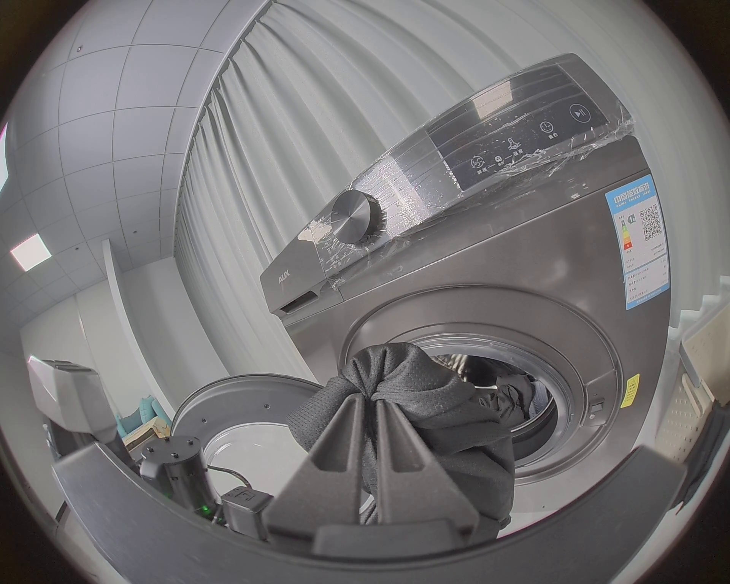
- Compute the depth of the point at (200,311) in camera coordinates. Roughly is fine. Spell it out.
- Two hundred ninety centimetres
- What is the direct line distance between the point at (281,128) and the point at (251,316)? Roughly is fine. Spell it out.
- One hundred forty-eight centimetres
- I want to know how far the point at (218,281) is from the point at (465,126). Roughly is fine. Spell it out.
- Two hundred forty-six centimetres
